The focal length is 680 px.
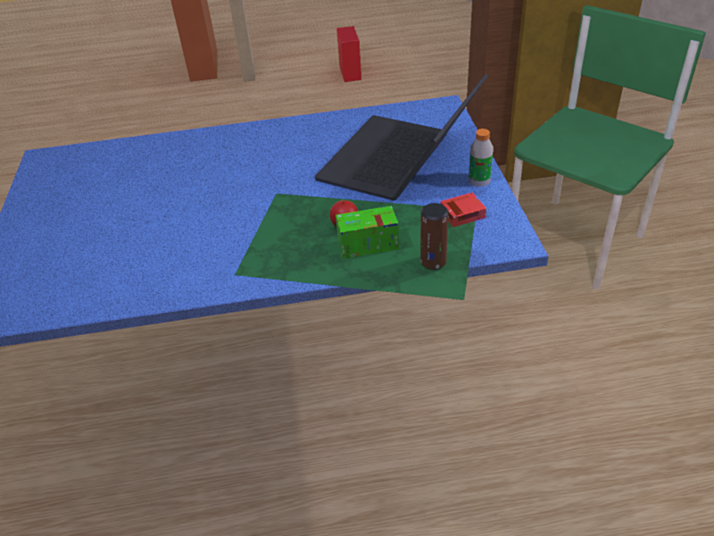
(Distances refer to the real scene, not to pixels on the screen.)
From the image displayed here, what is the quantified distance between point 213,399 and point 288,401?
25.4 cm

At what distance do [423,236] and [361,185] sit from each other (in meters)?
0.316

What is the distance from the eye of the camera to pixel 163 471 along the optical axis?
2.074 metres

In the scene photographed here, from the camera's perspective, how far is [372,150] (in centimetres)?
169.8

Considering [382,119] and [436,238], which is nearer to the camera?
[436,238]

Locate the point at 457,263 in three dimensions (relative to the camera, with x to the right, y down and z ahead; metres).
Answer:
(0.205, -0.010, 1.385)

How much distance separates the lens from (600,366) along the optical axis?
227.6 cm

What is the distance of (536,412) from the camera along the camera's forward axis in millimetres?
2156

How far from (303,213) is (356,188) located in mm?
144

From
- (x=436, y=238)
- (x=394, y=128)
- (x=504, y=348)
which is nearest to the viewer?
(x=436, y=238)

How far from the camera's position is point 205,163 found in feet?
5.637

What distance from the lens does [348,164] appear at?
1656 millimetres

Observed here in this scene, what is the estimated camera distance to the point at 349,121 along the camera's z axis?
72.29 inches

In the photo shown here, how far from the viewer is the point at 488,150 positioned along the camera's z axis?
1519 mm

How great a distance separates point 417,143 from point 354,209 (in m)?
0.348

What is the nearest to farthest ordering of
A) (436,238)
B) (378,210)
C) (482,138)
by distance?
1. (436,238)
2. (378,210)
3. (482,138)

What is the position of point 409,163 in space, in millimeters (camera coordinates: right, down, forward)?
(127, -254, 1646)

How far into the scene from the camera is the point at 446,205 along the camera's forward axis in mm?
1484

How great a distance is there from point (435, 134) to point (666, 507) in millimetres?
1219

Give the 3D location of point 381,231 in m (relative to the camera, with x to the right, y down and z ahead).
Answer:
(0.050, -0.074, 1.386)

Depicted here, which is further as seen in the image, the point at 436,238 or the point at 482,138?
the point at 482,138

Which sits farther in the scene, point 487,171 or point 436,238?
point 487,171

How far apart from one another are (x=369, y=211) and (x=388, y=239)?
7.3 cm
